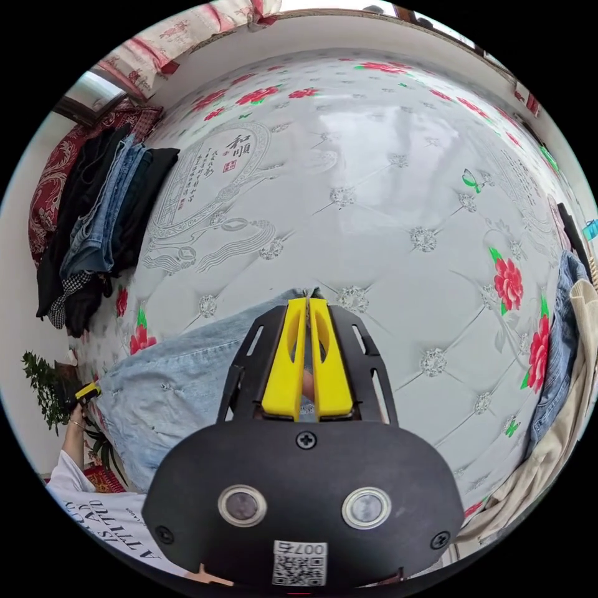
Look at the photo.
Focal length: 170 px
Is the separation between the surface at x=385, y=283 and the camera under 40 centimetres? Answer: yes
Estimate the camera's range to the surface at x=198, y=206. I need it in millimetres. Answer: 238 millimetres
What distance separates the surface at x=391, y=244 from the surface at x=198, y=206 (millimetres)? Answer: 299 millimetres
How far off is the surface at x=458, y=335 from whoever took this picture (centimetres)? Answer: 14.3 centimetres
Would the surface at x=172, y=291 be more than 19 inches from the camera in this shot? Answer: no
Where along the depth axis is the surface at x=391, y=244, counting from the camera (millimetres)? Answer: 167 millimetres
